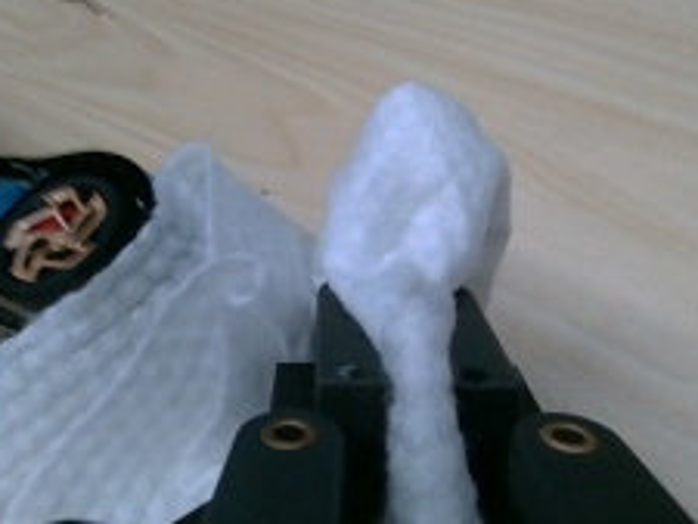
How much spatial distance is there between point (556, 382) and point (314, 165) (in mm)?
90

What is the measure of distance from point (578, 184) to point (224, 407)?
101 mm

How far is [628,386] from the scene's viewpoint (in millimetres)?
128

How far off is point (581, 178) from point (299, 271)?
8.6cm

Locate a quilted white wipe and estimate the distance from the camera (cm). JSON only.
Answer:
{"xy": [131, 355], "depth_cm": 11.8}

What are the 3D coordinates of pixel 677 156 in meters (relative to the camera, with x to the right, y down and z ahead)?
(0.075, -0.024, 0.157)

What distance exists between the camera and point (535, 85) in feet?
0.603

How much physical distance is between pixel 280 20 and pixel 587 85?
11.2cm

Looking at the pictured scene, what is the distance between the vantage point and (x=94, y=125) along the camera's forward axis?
230mm

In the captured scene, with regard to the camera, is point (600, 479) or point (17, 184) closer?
point (600, 479)

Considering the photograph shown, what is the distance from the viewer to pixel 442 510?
0.072 metres

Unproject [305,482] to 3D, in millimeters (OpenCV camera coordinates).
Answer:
(-4, 20, 61)

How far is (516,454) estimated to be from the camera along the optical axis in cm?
6.7

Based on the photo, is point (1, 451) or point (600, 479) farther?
point (1, 451)

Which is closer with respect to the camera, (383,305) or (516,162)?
(383,305)

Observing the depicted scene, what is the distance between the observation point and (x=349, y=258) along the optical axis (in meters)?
0.097

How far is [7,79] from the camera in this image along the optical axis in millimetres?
267

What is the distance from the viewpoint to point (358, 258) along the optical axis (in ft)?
0.316
